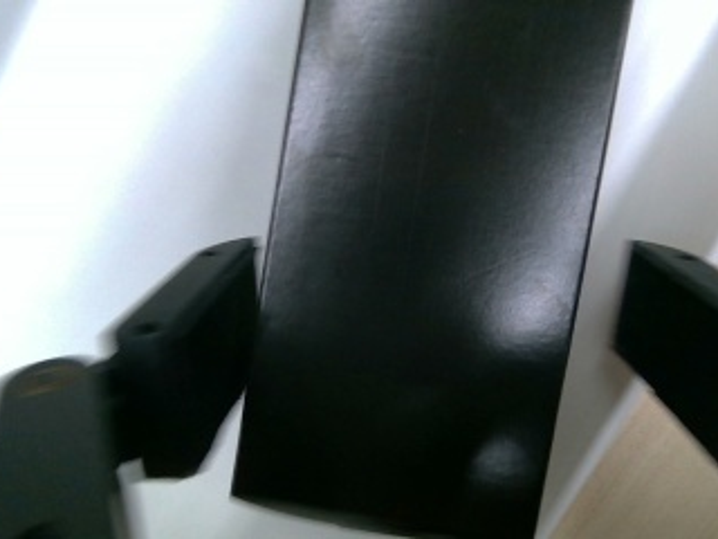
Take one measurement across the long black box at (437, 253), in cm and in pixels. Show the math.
Physical span: about 5.1 cm
Edges: (269, 227), (582, 277)
Span in pixels = sqrt((582 - 269)^2 + (277 - 227)^2) = 317 px
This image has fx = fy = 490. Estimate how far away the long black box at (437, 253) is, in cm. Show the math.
Distance = focal length * physical span / span in pixels = 490 * 5.1 / 317 = 7.9 cm
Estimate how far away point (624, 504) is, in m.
0.131
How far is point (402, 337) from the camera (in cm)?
7.9
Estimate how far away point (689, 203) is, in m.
0.111
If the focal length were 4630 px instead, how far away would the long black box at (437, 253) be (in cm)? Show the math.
Distance = focal length * physical span / span in pixels = 4630 * 5.1 / 317 = 74.5 cm
